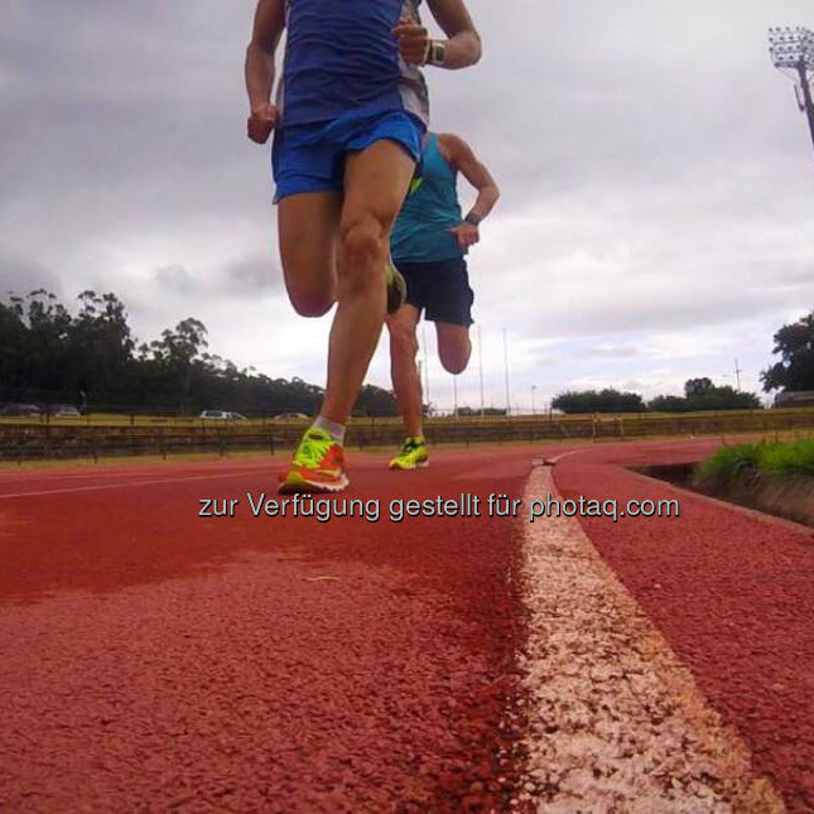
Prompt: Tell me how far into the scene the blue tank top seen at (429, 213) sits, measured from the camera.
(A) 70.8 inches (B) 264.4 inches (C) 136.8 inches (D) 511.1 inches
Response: (C)

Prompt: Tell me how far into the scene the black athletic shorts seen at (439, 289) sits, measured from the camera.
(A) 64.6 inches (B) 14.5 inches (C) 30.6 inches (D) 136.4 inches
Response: (D)

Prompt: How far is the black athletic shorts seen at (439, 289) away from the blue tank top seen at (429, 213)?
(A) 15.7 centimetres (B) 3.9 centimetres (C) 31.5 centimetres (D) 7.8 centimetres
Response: (C)

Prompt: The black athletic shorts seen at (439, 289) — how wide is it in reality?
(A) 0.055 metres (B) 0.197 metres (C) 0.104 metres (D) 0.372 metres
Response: (D)

